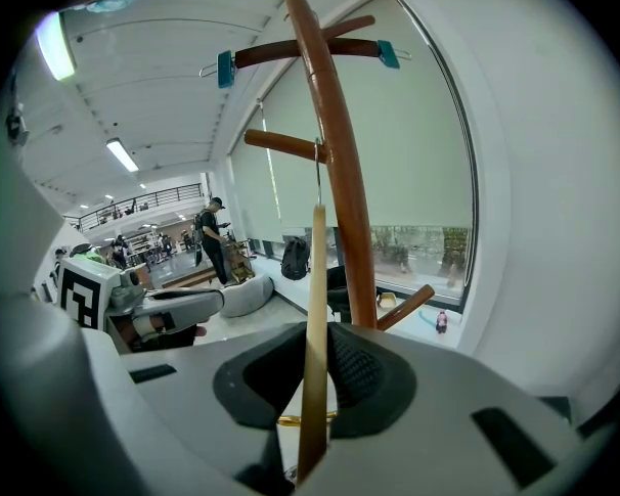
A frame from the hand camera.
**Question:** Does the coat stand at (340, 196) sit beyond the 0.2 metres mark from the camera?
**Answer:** no

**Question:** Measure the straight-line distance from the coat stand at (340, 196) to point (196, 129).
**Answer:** 3.41 metres

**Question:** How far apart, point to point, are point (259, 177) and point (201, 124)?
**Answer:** 1.62 metres

